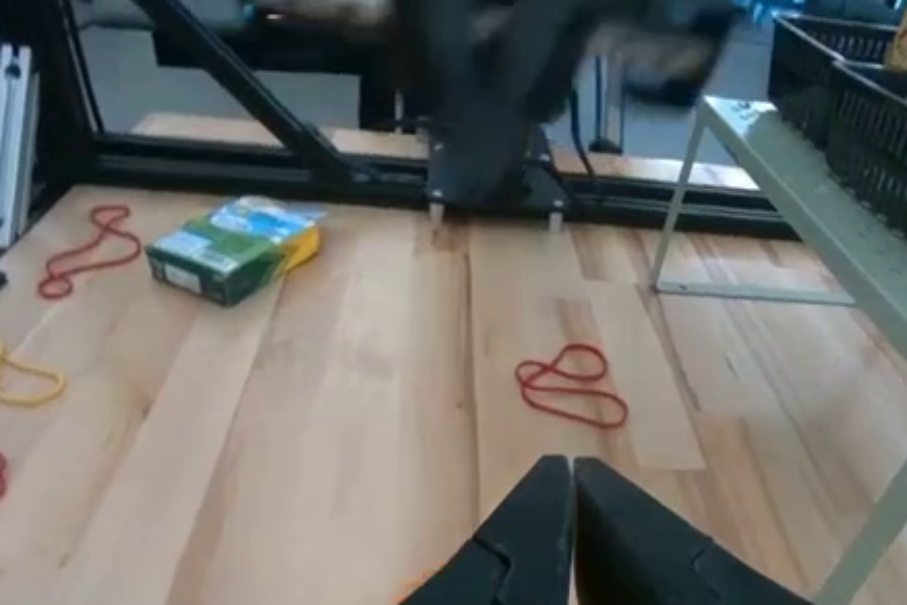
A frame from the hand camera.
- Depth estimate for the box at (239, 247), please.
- About 18.5 inches
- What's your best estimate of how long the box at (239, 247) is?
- About 4.5 inches
